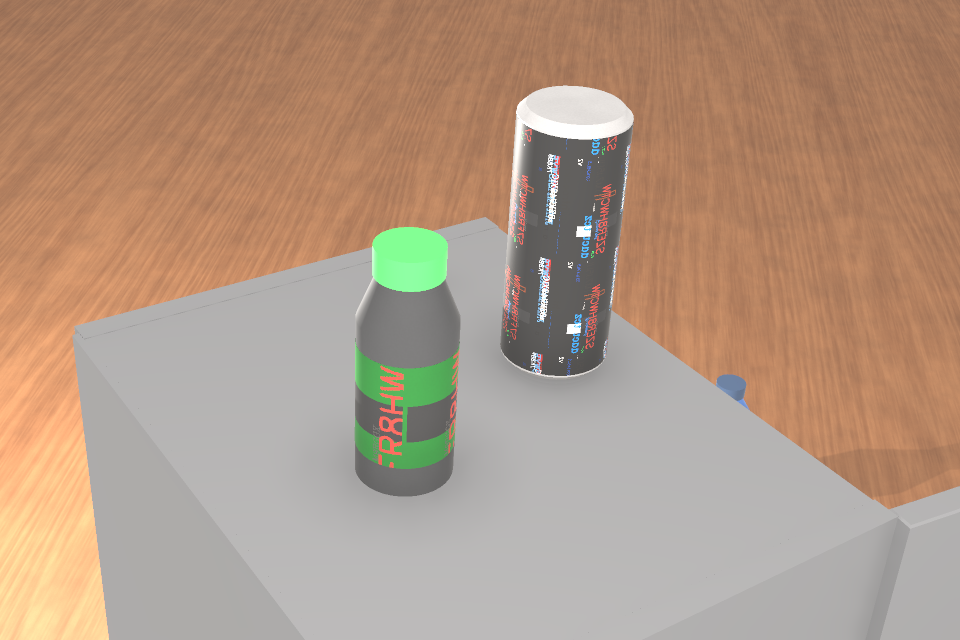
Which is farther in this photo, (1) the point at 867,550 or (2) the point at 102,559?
(2) the point at 102,559

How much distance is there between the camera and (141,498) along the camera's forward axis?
0.66m

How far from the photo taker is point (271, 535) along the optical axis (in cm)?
56.9

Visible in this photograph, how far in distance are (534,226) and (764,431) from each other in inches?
5.68

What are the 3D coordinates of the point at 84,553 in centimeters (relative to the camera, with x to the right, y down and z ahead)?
(-39.0, 23.0, 137.5)

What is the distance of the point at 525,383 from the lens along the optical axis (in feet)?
2.21

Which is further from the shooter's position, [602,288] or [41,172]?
[41,172]

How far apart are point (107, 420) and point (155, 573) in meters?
0.08

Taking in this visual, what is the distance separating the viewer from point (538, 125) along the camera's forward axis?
0.61m

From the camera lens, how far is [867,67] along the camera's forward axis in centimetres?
264.0

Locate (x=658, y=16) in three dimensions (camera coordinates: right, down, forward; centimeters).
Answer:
(36.2, -61.6, 282.8)

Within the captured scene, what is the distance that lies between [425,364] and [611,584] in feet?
0.38

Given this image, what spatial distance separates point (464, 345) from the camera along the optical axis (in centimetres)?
70.0

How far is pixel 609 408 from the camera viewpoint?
659mm

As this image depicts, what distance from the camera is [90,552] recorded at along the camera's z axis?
4.516 ft

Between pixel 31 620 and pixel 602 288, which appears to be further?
pixel 31 620

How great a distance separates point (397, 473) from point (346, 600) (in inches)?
2.68
